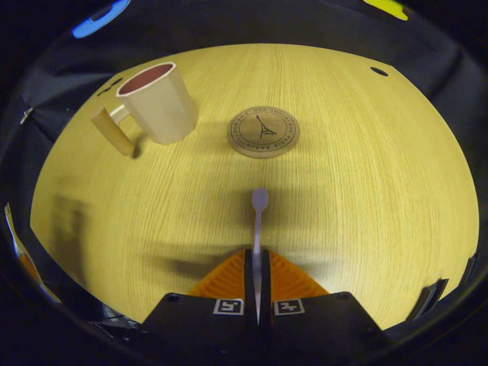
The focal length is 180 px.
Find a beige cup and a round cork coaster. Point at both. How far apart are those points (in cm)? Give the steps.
Beige cup: pixel (153, 96), depth ≈ 14.9 cm
Round cork coaster: pixel (262, 127), depth ≈ 22.2 cm
Offset across the image ≈ 12.2 cm
Depth offset = 22.2 - 14.9 = 7.3 cm
Straight-line distance = sqrt(offset across the image^2 + depth offset^2) = sqrt(12.2^2 + 7.3^2) = 14.2 cm
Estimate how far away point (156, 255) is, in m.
0.159
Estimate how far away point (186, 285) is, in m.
0.143
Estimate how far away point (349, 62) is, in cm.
32.0
